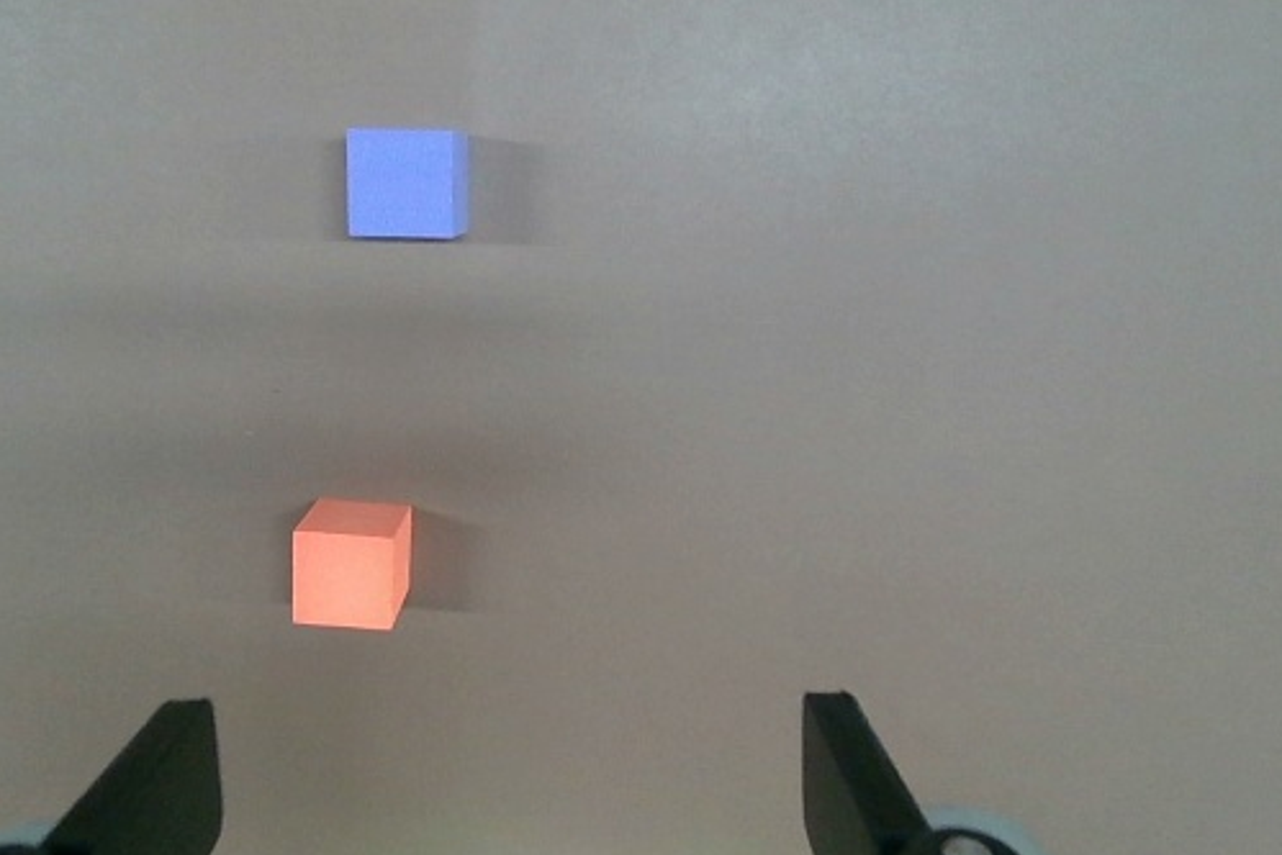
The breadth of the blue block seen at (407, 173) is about 6.6 centimeters.
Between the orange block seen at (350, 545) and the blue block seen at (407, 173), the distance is 22.6 centimeters.
